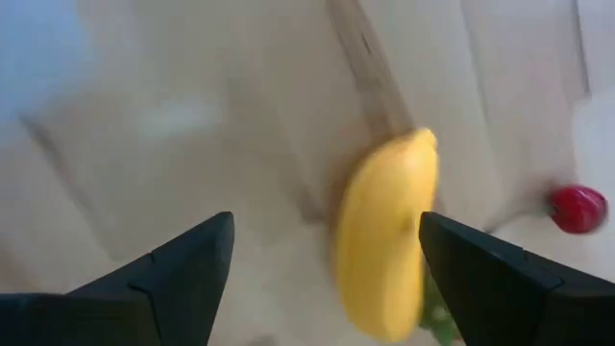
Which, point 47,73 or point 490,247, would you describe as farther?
point 47,73

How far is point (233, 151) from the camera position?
12.7 cm

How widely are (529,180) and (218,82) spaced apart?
6.14 inches

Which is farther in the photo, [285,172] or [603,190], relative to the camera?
[603,190]

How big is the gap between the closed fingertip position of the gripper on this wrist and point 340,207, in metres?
0.033

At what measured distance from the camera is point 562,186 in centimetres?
16.1

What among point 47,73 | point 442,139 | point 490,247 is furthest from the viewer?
point 442,139

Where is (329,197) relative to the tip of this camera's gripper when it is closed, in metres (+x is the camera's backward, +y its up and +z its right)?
(-0.030, 0.008, -0.001)

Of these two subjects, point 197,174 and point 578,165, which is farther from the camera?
point 578,165

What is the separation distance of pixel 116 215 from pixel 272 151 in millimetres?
68

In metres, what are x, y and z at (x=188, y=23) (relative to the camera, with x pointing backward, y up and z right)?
(-0.114, 0.055, -0.043)

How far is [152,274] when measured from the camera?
0.205ft

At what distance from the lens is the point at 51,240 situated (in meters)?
0.123

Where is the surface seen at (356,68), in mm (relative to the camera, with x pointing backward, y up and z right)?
(-128, 43, 20)

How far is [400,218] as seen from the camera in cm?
12.4

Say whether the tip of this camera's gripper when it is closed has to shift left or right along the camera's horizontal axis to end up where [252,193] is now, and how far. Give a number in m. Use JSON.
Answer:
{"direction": "left", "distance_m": 0.034}

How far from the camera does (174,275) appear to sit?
64mm

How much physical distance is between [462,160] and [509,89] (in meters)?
0.039

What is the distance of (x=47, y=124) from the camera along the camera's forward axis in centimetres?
11.4

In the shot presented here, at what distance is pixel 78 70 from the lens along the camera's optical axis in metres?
0.111

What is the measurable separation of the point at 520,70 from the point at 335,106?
8.9 centimetres

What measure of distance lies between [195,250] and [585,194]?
0.575ft

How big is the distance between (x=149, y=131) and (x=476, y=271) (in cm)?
11.9

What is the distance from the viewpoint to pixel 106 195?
0.402 ft

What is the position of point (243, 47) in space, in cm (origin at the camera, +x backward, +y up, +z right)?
(-11.9, 4.8, -2.4)

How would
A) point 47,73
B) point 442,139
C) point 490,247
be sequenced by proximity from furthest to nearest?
point 442,139 > point 47,73 > point 490,247

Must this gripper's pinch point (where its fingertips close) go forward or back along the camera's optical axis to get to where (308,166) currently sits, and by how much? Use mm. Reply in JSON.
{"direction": "forward", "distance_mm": 25}
